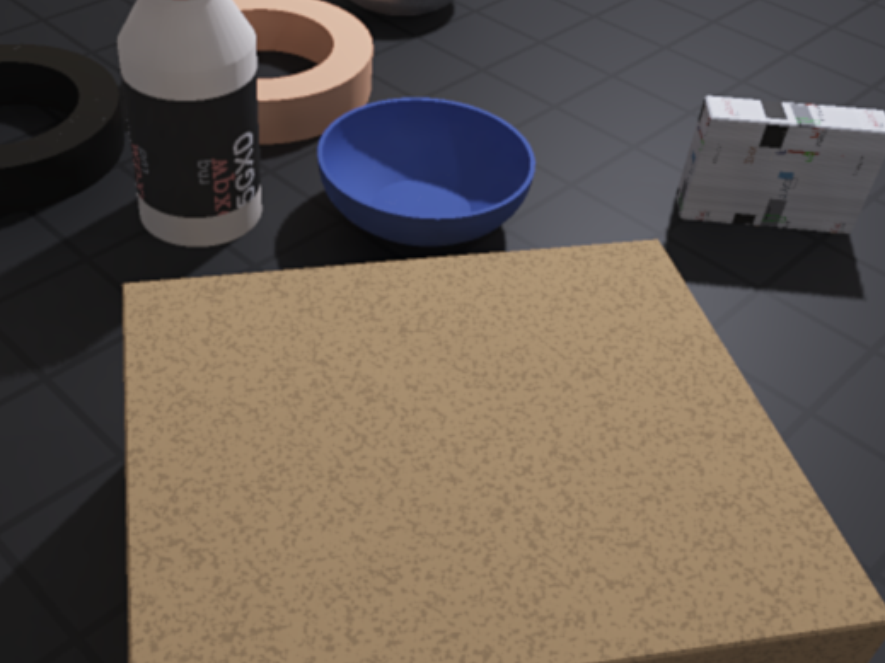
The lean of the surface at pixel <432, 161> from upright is 57 degrees.
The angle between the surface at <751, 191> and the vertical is 0 degrees.
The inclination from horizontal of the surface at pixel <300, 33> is 90 degrees.
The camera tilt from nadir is 48 degrees.
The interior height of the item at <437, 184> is 2.9 cm.
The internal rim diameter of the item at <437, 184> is 9.0 cm.
